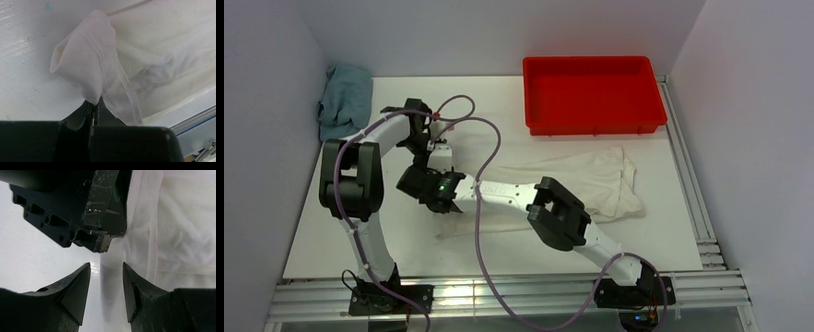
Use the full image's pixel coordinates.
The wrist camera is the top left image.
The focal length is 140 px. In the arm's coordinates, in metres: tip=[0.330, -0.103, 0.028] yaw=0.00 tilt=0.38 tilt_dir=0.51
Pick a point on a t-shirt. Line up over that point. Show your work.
T-shirt: pixel (84, 59)
Spot straight below the gripper: (91, 86)
Gap right in the image ≈ -0.009 m
Gap up in the image ≈ 0.048 m
Image right, in the arm's axes = (cos(yaw), sin(yaw)) = (cos(0.00), sin(0.00)) = (1.000, 0.000)
Image up, in the arm's axes = (-sin(yaw), cos(yaw)) = (0.000, 1.000)
Move = gap right · image right + gap up · image up = -0.009 · (1.000, 0.000) + 0.048 · (0.000, 1.000) = (-0.009, 0.048) m
New position = tip + move = (0.330, -0.103) + (-0.009, 0.048) = (0.321, -0.055) m
Distance to move = √((-0.009)² + 0.048²) = 0.049 m
Lined up before the move (within 0.02 m)? 0.049 ≥ 0.02, so no
